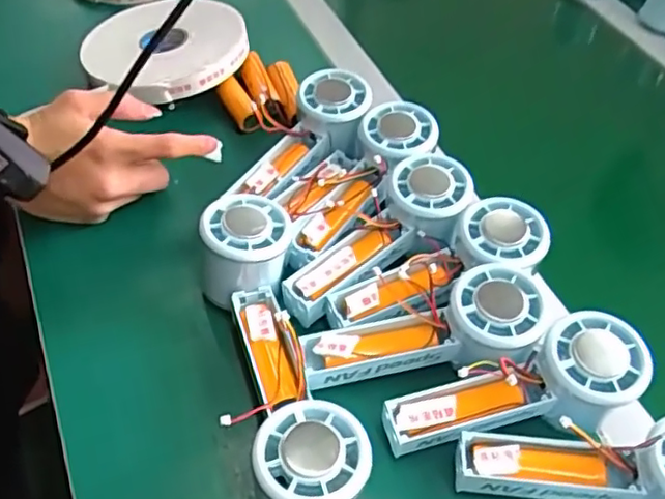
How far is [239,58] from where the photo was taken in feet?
1.827

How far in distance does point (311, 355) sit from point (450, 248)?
12.3cm

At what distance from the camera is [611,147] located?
1.334 meters

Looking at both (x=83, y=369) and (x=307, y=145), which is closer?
(x=83, y=369)

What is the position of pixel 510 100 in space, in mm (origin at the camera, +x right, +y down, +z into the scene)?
(390, -327, 1420)

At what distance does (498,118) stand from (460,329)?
1.168 m

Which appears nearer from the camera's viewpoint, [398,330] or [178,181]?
[398,330]

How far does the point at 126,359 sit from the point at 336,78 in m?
0.261

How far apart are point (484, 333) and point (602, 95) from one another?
3.594 feet

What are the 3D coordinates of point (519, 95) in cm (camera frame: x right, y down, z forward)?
(40.5, -33.3, 140.0)

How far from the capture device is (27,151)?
40.2 cm

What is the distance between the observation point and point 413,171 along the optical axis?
1.461 ft

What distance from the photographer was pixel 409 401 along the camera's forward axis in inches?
14.47

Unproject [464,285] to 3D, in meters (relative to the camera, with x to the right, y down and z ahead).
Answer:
(0.080, 0.022, 0.391)

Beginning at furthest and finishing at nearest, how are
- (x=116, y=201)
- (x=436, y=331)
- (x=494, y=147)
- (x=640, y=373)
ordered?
(x=494, y=147), (x=116, y=201), (x=436, y=331), (x=640, y=373)

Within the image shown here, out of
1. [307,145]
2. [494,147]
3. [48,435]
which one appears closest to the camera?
[307,145]

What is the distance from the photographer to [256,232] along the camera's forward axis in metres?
0.398

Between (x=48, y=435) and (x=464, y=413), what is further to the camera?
(x=48, y=435)

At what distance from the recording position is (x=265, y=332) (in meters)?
0.388

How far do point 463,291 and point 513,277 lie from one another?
0.105ft

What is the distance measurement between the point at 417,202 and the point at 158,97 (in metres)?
0.241

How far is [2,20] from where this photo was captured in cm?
64.0

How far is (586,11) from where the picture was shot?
30.43 inches
